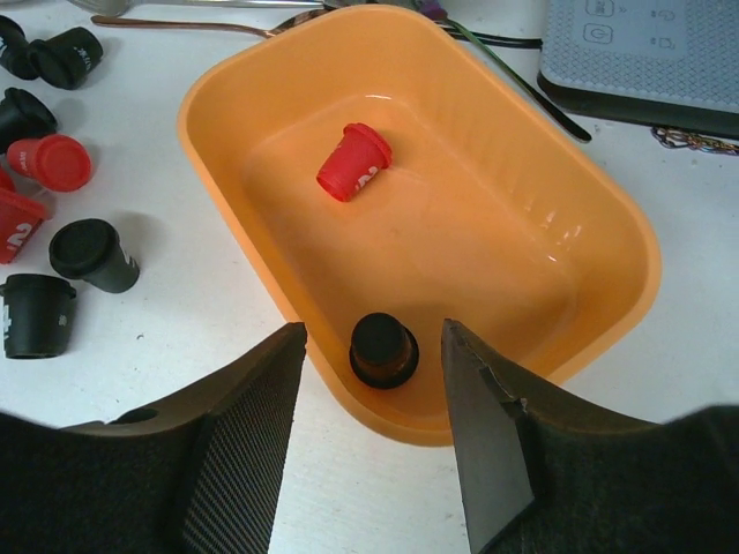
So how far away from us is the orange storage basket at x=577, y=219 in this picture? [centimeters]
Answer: Its depth is about 25.0 centimeters.
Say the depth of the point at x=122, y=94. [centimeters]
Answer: The point at x=122, y=94 sits about 34.4 centimeters away.
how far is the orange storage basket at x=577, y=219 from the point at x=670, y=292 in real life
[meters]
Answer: They're about 0.072 meters apart.
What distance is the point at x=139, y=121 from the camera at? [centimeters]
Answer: I'd estimate 33.1 centimeters.
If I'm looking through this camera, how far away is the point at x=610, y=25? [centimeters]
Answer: Roughly 28.6 centimeters from the viewpoint.
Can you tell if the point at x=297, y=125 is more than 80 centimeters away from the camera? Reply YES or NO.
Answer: NO
